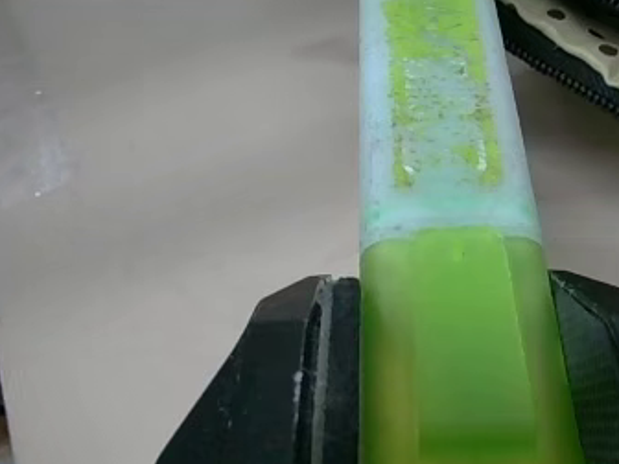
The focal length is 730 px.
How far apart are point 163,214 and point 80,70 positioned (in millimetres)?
74

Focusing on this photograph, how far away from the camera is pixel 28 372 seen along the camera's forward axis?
0.19 m

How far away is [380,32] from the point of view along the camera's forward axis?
12.1 centimetres

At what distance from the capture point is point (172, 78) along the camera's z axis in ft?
0.76

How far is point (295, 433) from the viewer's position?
64mm

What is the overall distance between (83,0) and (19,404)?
0.498 feet

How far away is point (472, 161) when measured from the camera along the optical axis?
9.9 centimetres

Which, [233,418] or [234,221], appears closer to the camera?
[233,418]

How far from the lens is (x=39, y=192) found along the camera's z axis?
0.22m

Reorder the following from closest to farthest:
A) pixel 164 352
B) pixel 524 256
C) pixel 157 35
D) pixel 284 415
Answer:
pixel 284 415, pixel 524 256, pixel 164 352, pixel 157 35

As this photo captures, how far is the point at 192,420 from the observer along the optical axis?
0.222 ft

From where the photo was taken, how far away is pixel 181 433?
67mm

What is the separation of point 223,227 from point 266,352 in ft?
0.40

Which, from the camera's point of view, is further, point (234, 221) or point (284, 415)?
point (234, 221)

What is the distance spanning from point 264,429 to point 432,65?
7.0cm

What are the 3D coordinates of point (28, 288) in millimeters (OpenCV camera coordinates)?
(-75, 15, 200)

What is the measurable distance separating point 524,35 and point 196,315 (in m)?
0.10

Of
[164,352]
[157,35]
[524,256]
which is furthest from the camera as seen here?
[157,35]

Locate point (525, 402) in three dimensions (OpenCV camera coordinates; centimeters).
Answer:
(2.3, 1.8, 7.5)

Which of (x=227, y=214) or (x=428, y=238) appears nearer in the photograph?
(x=428, y=238)

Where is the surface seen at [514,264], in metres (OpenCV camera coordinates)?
(0.025, 0.004, 0.087)

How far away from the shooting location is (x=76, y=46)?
0.25 m
